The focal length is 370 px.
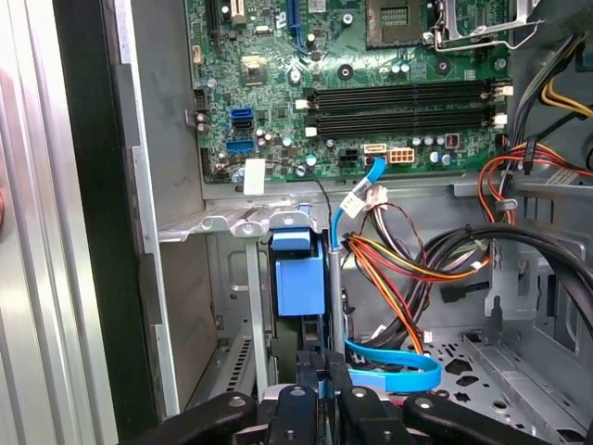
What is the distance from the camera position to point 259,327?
174 millimetres

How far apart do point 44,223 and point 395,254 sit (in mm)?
310

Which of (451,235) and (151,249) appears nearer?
(151,249)

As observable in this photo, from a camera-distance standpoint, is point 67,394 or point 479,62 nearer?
point 479,62

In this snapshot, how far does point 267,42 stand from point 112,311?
0.757 feet

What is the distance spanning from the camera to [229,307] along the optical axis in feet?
1.09

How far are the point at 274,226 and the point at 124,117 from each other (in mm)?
76

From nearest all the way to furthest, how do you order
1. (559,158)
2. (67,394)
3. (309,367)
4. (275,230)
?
(309,367), (275,230), (559,158), (67,394)

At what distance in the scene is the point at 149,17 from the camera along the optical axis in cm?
22.6

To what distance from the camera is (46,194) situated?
32.8 cm

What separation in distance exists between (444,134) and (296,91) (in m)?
0.12

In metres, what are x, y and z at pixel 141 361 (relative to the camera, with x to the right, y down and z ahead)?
(-0.067, 0.058, 0.158)

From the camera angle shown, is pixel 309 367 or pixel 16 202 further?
pixel 16 202

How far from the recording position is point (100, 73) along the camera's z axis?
14.0cm

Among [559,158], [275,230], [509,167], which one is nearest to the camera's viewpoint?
[275,230]

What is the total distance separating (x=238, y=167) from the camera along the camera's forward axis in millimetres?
298

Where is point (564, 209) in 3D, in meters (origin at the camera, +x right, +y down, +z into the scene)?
(0.170, -0.011, 0.230)

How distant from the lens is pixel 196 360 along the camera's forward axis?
0.852 feet

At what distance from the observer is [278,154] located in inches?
11.72

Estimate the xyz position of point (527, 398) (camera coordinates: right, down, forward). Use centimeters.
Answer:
(15.6, 11.5, 24.4)

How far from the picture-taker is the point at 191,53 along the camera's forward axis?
0.29 metres

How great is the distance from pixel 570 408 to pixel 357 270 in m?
0.17

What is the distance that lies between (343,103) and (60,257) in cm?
28.9
